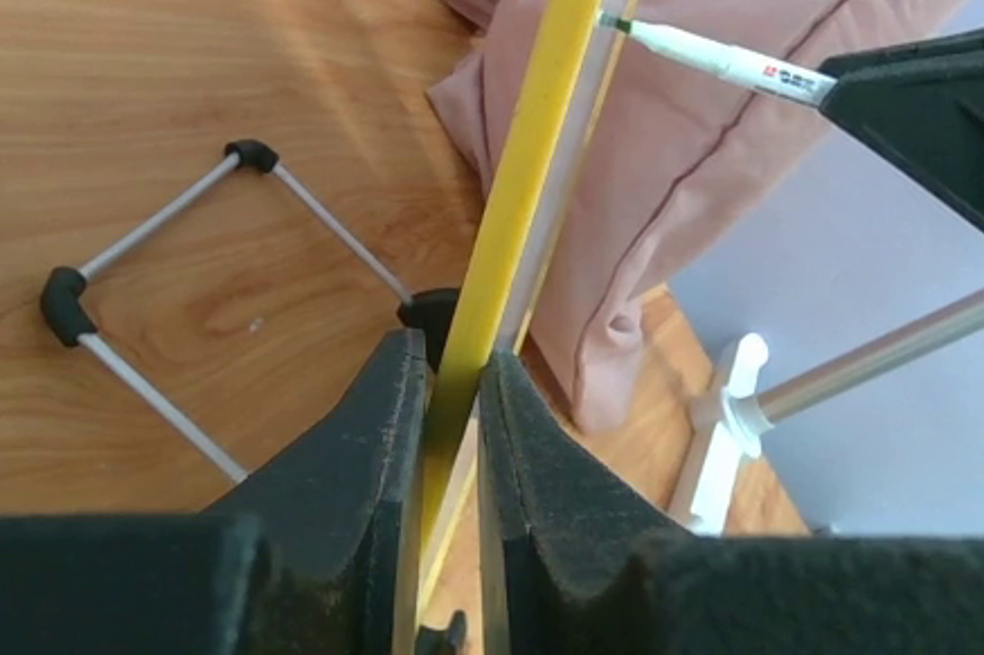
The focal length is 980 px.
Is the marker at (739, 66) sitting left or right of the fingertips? right
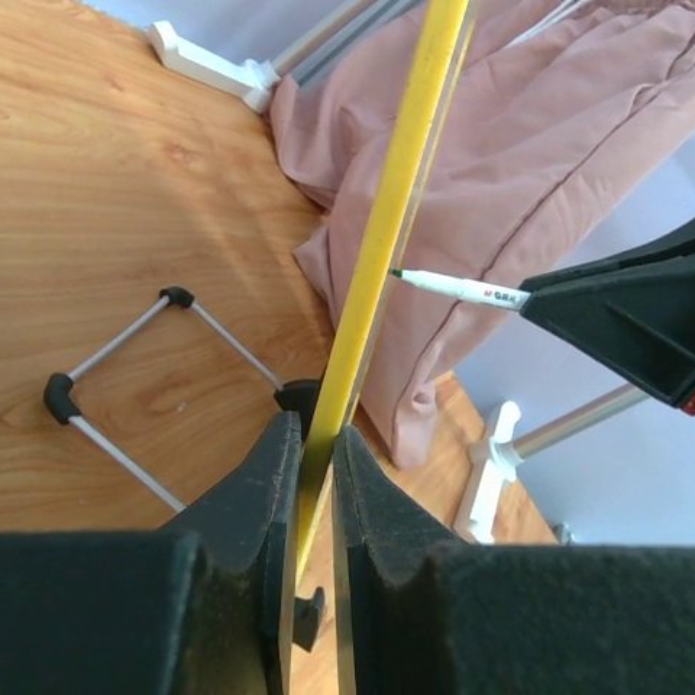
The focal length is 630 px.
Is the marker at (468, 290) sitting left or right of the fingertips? right
